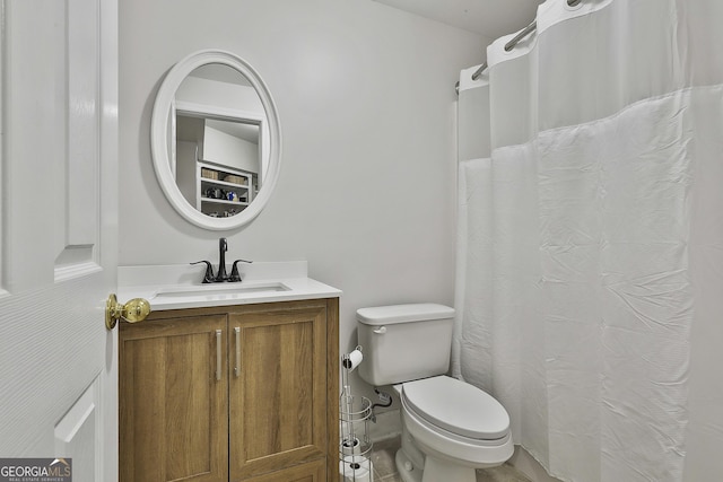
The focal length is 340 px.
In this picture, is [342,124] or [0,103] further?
[342,124]

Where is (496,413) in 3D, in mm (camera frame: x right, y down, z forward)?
(551, 706, 1375)

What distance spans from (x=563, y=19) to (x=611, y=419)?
1.52m

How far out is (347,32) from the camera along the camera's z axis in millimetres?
1835

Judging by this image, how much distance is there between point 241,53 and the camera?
5.26 ft

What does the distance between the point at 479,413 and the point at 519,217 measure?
90cm

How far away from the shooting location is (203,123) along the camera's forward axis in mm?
1566

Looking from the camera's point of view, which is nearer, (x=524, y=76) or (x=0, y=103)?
(x=0, y=103)

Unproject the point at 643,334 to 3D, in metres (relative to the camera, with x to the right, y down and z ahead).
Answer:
(0.92, 0.31, 1.10)

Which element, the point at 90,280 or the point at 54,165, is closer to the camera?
the point at 54,165

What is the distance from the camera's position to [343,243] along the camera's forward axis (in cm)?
183

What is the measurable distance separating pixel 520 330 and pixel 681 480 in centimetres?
71

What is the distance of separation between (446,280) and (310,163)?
1113 mm

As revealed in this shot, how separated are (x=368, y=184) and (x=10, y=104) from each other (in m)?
1.65

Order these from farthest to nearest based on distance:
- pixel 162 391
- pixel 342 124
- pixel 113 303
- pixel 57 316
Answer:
pixel 342 124
pixel 162 391
pixel 113 303
pixel 57 316

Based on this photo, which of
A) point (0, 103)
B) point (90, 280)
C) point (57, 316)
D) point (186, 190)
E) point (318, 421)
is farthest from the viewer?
point (186, 190)

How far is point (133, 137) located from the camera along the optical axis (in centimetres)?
144

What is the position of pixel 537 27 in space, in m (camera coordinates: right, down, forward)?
(0.76, -0.92, 1.46)

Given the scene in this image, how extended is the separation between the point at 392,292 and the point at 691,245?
1.28m

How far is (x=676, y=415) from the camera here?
1.02 m

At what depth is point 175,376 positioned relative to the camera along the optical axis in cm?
109

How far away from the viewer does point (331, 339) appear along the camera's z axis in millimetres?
1296

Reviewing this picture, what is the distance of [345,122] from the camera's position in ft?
6.02
